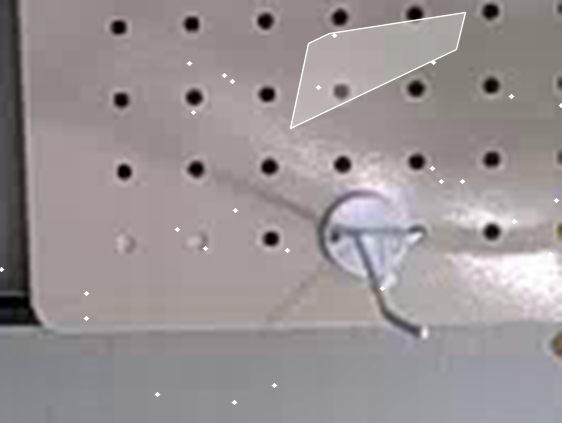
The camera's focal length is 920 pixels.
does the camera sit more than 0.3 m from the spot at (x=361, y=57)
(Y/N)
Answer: Y.
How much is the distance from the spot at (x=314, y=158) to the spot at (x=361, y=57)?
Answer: Looks like 0.044 m.
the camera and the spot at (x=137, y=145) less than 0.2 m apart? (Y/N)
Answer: N.
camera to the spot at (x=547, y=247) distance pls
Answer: Its depth is about 0.396 m.
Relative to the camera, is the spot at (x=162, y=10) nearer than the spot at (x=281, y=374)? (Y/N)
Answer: Y.
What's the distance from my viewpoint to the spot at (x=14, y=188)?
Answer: About 0.388 m from the camera.
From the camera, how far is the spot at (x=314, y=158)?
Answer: It's 0.376 m away.
